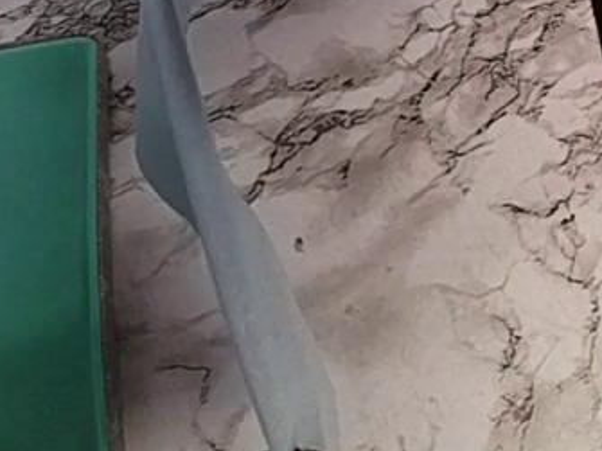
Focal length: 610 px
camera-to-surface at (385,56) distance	23 cm
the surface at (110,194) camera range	20 cm
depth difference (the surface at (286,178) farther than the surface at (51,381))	3 cm
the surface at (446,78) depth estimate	23 cm
